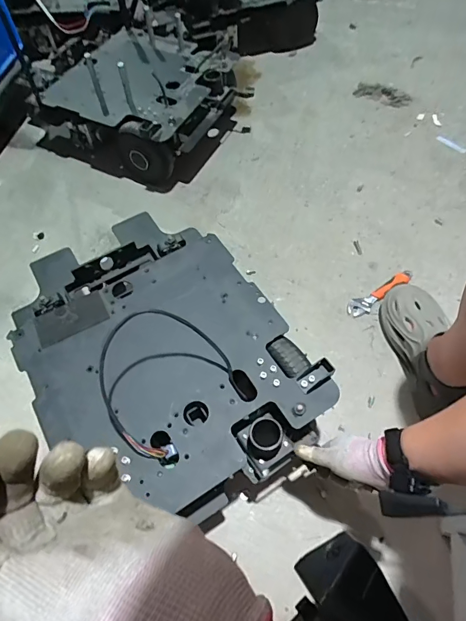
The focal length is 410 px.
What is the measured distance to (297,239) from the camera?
1005 mm

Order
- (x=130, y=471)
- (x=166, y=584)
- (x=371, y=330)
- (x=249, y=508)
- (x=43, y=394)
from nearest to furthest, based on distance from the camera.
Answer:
(x=166, y=584), (x=130, y=471), (x=43, y=394), (x=249, y=508), (x=371, y=330)

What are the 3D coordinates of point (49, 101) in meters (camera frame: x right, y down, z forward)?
(-0.468, -0.531, 1.034)

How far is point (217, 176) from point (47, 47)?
75.5 centimetres

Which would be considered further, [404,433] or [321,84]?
[321,84]

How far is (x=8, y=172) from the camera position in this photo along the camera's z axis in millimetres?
1133

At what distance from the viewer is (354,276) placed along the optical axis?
95.2 cm

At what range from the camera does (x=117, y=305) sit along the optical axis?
0.73 m

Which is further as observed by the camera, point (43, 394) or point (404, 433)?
point (43, 394)

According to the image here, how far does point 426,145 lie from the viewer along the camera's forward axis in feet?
3.80

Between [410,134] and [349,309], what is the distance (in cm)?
62.2

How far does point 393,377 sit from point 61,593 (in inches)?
31.76

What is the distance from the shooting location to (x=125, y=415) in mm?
628

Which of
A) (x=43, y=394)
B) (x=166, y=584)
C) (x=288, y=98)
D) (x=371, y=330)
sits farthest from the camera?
(x=288, y=98)

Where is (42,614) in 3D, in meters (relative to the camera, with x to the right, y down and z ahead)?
(-0.059, 0.095, 0.127)

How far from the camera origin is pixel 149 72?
40.42 inches

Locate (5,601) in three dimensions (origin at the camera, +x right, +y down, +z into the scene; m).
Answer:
(-0.072, 0.093, 0.129)

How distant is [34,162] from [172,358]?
83.3 cm

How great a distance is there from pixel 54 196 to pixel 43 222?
96 millimetres

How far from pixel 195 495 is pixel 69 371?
0.29 m

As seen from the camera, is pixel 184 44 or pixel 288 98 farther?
pixel 288 98

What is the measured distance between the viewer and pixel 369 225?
3.370 ft

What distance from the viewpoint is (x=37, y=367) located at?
2.225 feet
